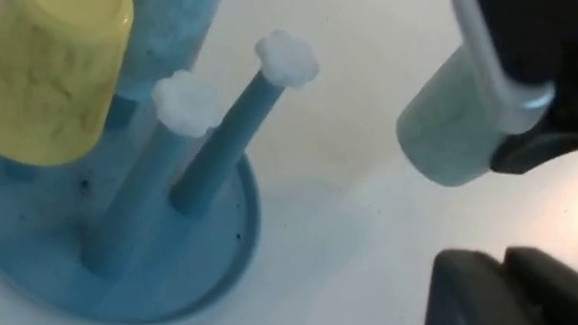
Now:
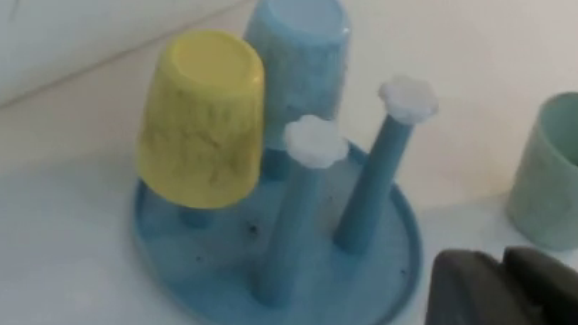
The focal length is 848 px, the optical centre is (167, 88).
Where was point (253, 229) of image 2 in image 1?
[85, 183]
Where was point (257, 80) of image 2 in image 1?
[126, 21]
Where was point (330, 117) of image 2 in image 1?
[191, 66]
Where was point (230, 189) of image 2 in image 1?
[75, 144]
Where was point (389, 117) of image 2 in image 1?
[261, 76]
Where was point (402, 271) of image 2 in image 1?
[239, 238]
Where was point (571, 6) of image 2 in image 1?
out of view
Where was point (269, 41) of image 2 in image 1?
out of view
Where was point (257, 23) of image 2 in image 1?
out of view
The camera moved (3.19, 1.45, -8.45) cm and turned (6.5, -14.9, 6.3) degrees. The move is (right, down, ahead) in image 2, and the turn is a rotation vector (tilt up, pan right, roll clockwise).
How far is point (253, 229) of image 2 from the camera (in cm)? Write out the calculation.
Same point in image 1: (85, 183)
Lens distortion: small
With the camera's turn undone = (85, 183) rotated by (-6.5, 14.9, -6.3) degrees = (324, 280)
Parallax in x = 324 - 253 = 71 px
Pixels from centre = 324 - 167 = 157 px
Depth = (focal length · move right - pixels from centre · move ahead) / parallax = (848 · 3.19 - 157 · (-8.45)) / 71 = (2705.12 - (-1326.65)) / 71 = 4031.77 / 71 = 56.8 cm
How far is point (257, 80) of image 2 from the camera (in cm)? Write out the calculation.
Same point in image 1: (126, 21)
Lens distortion: small
With the camera's turn undone = (126, 21) rotated by (-6.5, 14.9, -6.3) degrees = (347, 110)
Parallax in x = 347 - 257 = 90 px
Pixels from centre = 347 - 167 = 180 px
Depth = (focal length · move right - pixels from centre · move ahead) / parallax = (848 · 3.19 - 180 · (-8.45)) / 90 = (2705.12 - (-1521)) / 90 = 4226.12 / 90 = 47.0 cm
